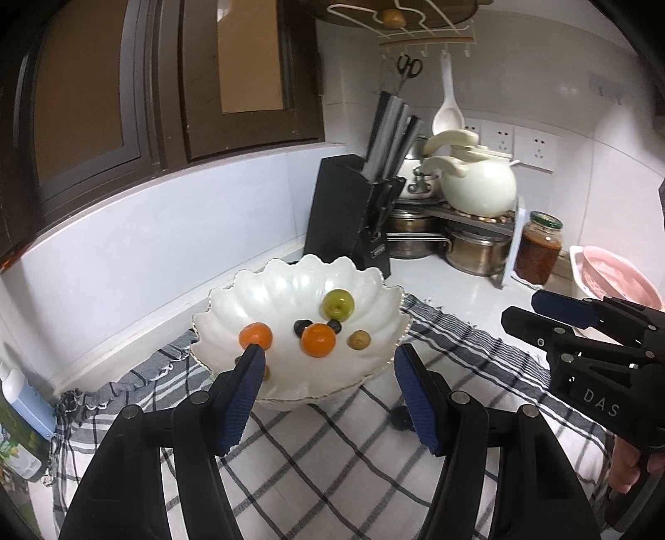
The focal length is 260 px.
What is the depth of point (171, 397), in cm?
27.4
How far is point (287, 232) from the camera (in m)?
0.52
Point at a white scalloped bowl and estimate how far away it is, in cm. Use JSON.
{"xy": [291, 287], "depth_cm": 43.2}
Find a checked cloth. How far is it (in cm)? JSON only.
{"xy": [332, 449], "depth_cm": 22.4}
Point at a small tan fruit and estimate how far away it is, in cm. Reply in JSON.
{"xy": [359, 339], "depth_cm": 32.3}
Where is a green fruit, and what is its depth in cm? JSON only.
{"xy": [336, 304], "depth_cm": 36.5}
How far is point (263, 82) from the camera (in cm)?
42.1
